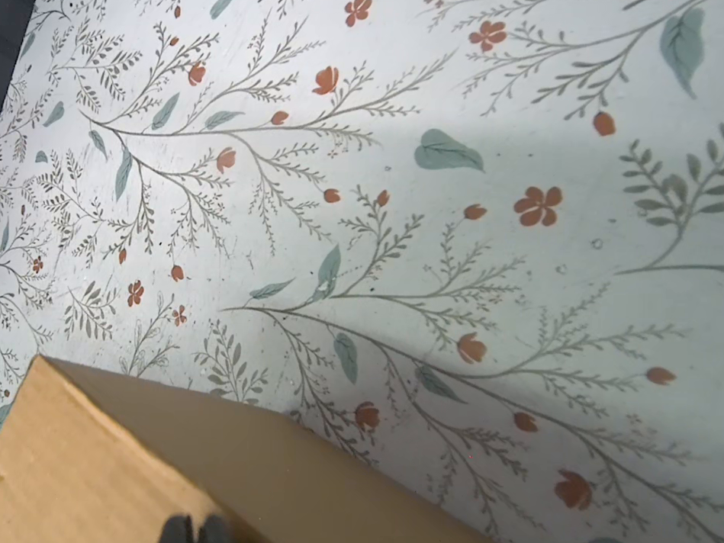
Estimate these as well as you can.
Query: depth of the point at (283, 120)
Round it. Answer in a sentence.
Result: The point at (283, 120) lies at roughly 30 cm from the camera.
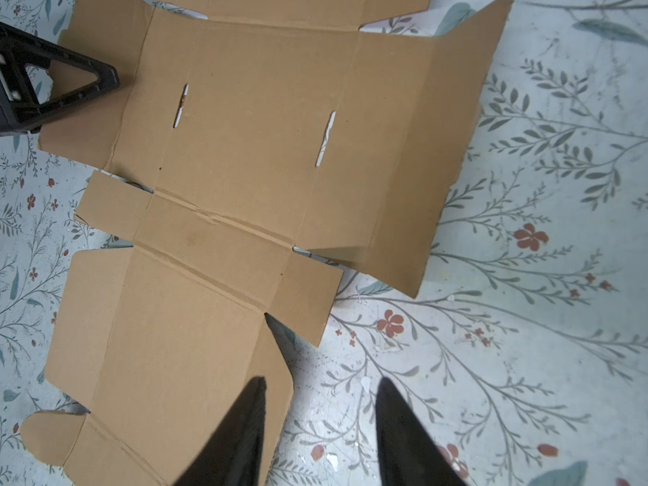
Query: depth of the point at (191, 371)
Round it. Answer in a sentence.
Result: The point at (191, 371) lies at roughly 22 cm from the camera.
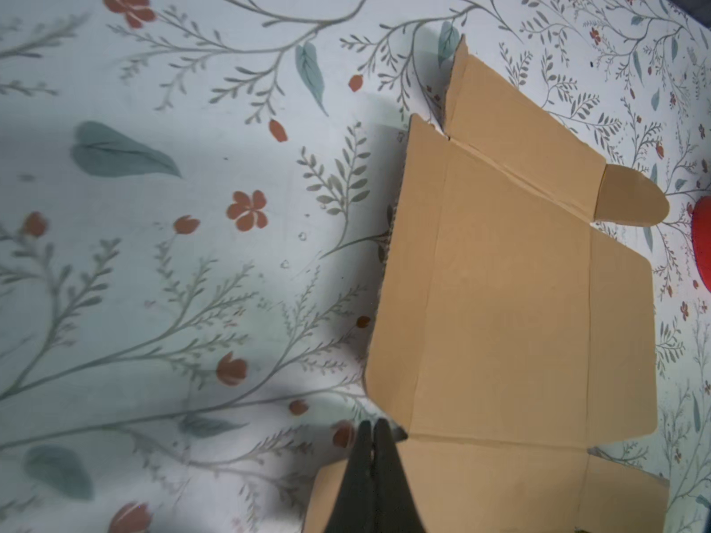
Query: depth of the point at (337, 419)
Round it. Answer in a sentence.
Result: The point at (337, 419) lies at roughly 14 cm from the camera.
